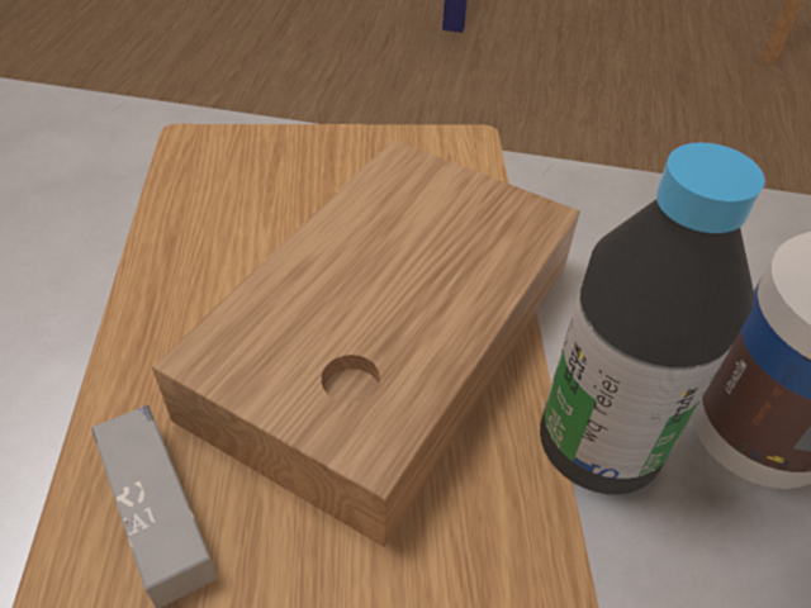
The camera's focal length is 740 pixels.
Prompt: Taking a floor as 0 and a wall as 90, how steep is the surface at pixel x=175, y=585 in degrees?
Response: 90

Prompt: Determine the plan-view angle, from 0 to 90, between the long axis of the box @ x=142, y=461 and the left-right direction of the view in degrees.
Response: 60

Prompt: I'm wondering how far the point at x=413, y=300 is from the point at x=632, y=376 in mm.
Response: 116

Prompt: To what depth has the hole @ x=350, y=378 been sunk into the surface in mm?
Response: 10

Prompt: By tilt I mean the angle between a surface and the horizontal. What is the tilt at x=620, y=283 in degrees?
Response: 62

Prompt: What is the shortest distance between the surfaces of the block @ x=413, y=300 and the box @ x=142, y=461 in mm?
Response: 7

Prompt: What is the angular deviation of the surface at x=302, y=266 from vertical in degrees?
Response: 90

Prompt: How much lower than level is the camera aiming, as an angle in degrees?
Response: 48

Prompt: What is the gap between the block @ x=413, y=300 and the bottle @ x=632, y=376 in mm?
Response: 30

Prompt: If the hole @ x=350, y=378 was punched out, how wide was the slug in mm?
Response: 26

